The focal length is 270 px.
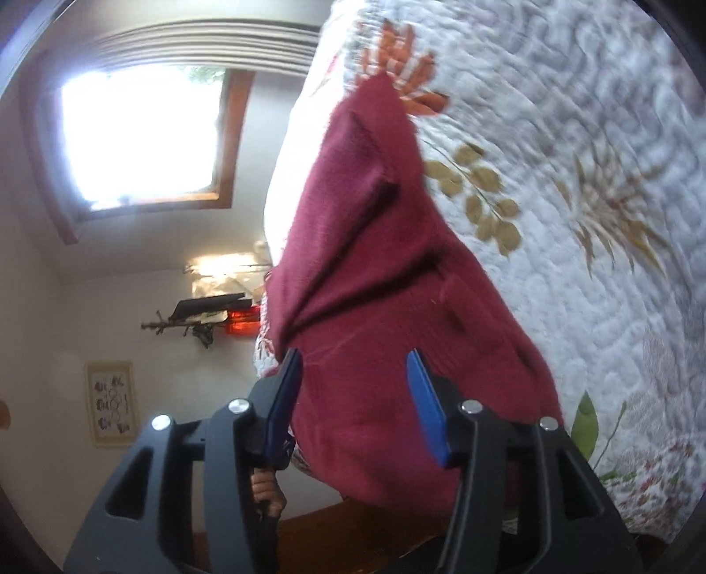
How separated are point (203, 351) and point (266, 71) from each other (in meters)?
2.553

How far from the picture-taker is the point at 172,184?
6.371 feet

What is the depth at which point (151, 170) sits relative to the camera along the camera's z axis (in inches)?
66.61

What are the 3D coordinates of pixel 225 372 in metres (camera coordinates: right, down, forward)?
(-1.320, 0.842, 2.440)

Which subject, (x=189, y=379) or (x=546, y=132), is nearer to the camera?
(x=546, y=132)

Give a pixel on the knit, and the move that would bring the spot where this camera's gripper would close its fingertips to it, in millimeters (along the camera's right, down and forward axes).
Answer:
[375, 287], offset (15, -38, 81)

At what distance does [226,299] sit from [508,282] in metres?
2.567

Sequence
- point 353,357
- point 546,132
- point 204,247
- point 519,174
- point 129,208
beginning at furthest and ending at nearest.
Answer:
point 204,247 → point 129,208 → point 353,357 → point 519,174 → point 546,132

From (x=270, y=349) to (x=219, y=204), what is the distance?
2165mm

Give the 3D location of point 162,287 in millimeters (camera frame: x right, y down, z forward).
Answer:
(-2186, -26, 2515)

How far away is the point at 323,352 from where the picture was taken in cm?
27.2

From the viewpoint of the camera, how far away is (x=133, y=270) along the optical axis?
2478mm

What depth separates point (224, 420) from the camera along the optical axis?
70mm

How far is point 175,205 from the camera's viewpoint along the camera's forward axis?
2016 mm

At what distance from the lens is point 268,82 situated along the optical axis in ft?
4.454

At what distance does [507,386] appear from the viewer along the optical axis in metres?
0.139

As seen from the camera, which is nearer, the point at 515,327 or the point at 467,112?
the point at 515,327

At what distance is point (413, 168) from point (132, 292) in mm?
3330
